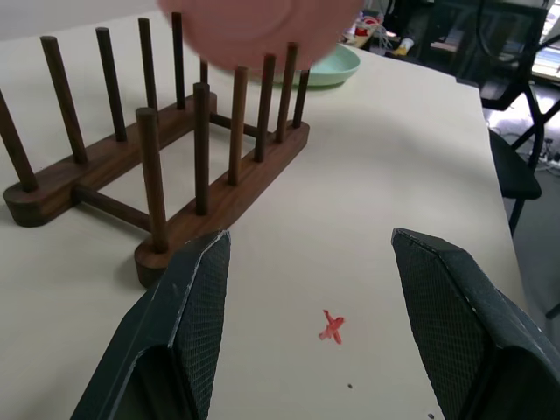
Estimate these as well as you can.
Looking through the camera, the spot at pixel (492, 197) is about 31.3 centimeters away.
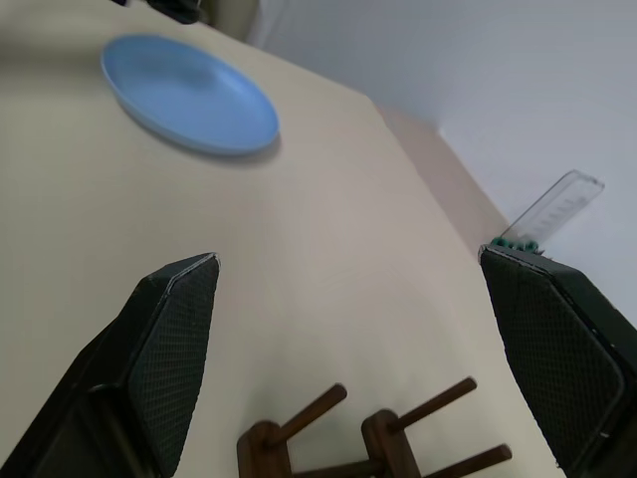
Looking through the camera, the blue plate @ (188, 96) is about 42.7 centimeters away.
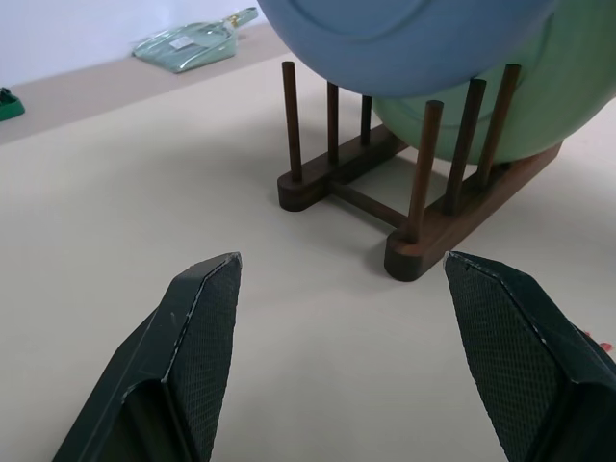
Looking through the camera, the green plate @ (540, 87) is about 20.3 centimeters away.
